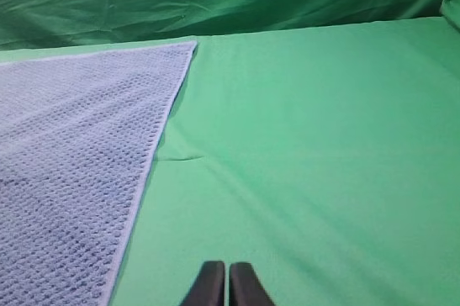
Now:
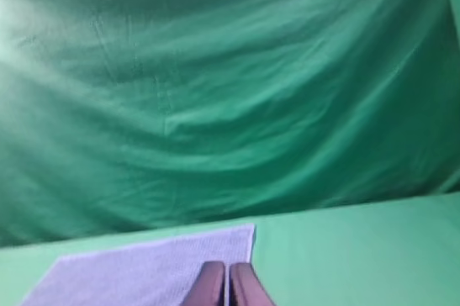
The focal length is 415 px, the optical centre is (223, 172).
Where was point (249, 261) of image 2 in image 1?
[185, 74]
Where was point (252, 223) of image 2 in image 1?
[195, 40]
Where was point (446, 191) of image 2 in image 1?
[411, 16]
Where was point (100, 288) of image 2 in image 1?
[12, 93]
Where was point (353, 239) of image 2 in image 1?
[303, 55]
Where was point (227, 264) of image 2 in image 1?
[161, 75]
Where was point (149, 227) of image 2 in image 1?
[77, 43]
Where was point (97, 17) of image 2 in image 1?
out of view
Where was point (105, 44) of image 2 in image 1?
out of view
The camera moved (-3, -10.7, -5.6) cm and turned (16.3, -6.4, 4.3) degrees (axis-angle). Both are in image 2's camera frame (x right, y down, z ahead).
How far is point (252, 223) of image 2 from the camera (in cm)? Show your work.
In image 1: (195, 40)
Lens distortion: small
Corrected for the turn = (195, 40) rotated by (-16.3, 6.4, -4.3) degrees = (237, 163)
Parallax in y = 163 - 223 = -60 px
Pixels from centre = 163 - 172 = -9 px
Depth = (focal length * move down - pixels from centre * move ahead) / parallax = (415 * (-10.7) - (-9) * (-5.6)) / (-60) = (-4440.5 - 50.4) / (-60) = -4490.9 / (-60) = 74.8 cm
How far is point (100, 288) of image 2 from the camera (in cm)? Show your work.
In image 1: (12, 93)
Lens distortion: small
Corrected for the turn = (12, 93) rotated by (-16.3, 6.4, -4.3) degrees = (68, 227)
Parallax in y = 227 - 288 = -61 px
Pixels from centre = 227 - 172 = 55 px
Depth = (focal length * move down - pixels from centre * move ahead) / parallax = (415 * (-10.7) - 55 * (-5.6)) / (-61) = (-4440.5 - (-308)) / (-61) = -4132.5 / (-61) = 67.7 cm
